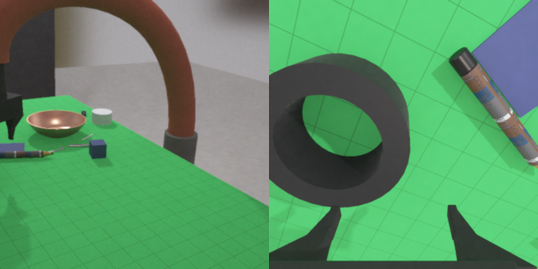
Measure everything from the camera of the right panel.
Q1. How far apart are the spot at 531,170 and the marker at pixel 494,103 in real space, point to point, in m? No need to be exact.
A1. About 0.10 metres

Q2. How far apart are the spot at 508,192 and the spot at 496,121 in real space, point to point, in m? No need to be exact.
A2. About 0.09 metres

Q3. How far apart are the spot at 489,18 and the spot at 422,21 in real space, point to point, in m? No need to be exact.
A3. About 0.05 metres

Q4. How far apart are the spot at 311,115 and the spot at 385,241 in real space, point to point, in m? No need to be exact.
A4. About 0.18 metres

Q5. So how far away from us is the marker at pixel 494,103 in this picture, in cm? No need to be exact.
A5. About 17 centimetres

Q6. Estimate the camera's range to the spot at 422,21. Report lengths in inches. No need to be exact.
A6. About 6 inches

